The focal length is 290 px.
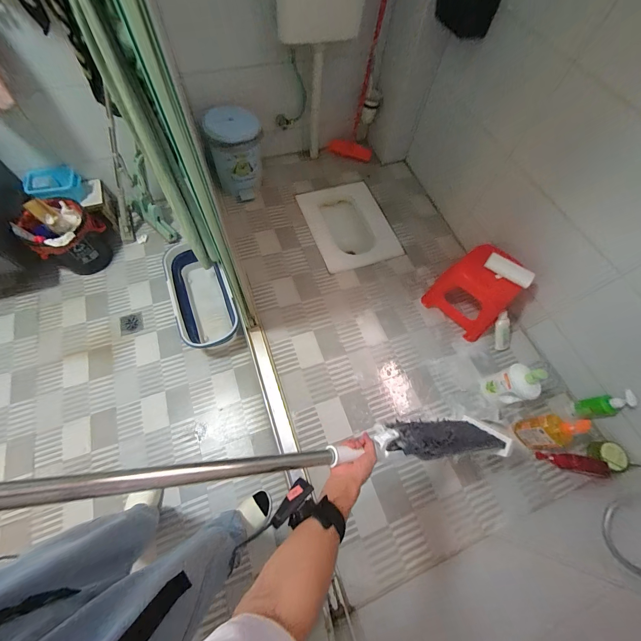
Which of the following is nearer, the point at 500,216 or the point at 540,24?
the point at 540,24

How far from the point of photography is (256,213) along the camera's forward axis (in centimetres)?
150.2

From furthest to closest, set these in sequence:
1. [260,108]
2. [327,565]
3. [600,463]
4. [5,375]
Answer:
[260,108] → [5,375] → [600,463] → [327,565]

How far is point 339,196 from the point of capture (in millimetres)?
1656

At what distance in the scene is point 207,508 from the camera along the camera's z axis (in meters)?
1.076

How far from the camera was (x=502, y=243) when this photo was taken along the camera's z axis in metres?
1.449

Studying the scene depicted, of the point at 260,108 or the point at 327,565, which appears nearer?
the point at 327,565

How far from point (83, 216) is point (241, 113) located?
0.872 m

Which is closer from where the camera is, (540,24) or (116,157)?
(540,24)

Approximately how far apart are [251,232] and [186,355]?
2.188ft

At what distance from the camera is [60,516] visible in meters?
1.072

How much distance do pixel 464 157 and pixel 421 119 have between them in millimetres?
309

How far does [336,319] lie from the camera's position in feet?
4.267

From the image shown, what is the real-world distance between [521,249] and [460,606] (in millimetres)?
1413

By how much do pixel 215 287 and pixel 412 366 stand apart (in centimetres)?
100.9

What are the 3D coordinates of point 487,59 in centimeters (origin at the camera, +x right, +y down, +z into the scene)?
(69.2, -108.1, 120.1)

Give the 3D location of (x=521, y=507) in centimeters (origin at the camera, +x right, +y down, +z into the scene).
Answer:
(71.1, 66.5, 102.8)

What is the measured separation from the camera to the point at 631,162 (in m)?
1.103

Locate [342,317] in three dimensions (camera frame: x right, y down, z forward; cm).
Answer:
(9.7, -1.3, 130.5)

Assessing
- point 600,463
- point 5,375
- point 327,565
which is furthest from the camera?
point 5,375

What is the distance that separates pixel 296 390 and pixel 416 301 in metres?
0.701

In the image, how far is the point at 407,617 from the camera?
74.7cm

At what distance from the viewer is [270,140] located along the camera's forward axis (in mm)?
1639
